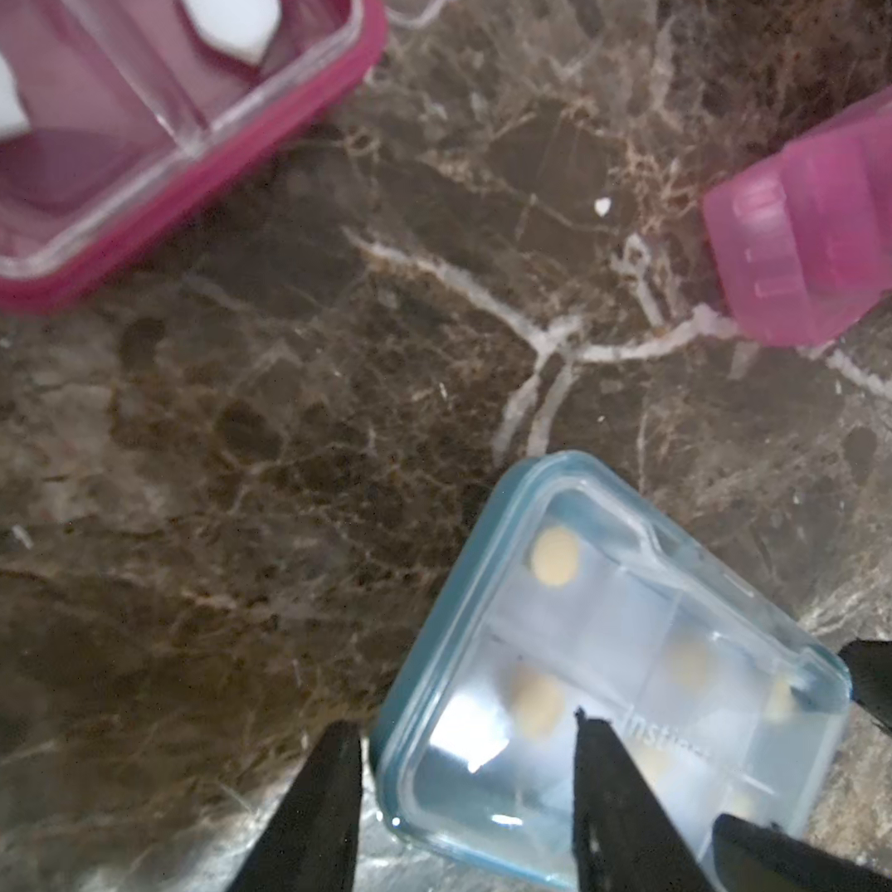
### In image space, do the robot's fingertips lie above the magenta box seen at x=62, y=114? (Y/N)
N

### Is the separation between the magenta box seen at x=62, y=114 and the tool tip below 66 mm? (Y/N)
N

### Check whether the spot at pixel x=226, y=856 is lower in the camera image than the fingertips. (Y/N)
Y

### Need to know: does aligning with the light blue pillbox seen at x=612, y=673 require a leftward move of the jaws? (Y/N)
N

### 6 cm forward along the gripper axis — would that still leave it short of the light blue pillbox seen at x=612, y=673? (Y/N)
N

